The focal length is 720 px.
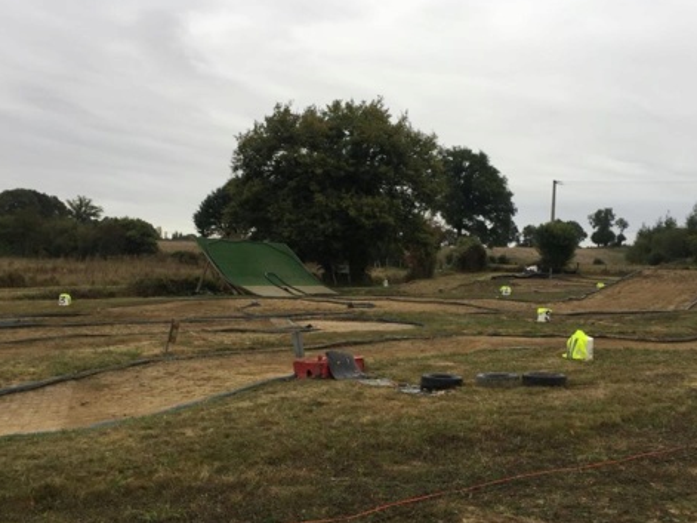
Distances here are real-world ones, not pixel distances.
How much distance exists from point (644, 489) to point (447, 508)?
1477 mm

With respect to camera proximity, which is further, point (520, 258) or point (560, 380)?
point (520, 258)

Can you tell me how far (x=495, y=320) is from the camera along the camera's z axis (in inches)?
687

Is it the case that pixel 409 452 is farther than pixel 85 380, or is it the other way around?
pixel 85 380

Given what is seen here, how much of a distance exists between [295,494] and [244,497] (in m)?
0.32

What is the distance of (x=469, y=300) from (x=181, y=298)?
9.81 metres

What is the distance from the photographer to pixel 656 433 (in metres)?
6.44

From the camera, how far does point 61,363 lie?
1079 cm

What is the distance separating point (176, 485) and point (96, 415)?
3.51 meters

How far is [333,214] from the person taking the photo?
1382 inches

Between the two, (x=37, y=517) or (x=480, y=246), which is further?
(x=480, y=246)

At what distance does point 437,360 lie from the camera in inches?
420

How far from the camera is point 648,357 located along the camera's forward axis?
35.8 feet

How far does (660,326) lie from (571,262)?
3040 cm

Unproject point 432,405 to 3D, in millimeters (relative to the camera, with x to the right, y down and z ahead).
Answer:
(849, 1441, 7216)

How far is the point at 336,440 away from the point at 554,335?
381 inches

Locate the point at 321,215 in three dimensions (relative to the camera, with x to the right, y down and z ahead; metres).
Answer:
(-1.29, -2.23, 35.04)

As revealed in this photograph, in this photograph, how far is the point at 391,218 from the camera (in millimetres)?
35137

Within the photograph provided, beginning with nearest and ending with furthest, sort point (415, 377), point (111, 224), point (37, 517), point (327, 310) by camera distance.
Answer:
point (37, 517) < point (415, 377) < point (327, 310) < point (111, 224)

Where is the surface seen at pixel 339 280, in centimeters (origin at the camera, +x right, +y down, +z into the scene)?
(-46, 102, 3831)

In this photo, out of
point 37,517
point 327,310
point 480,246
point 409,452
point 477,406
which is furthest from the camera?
point 480,246

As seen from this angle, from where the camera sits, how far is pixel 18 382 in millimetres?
9690

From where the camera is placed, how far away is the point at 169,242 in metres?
78.0
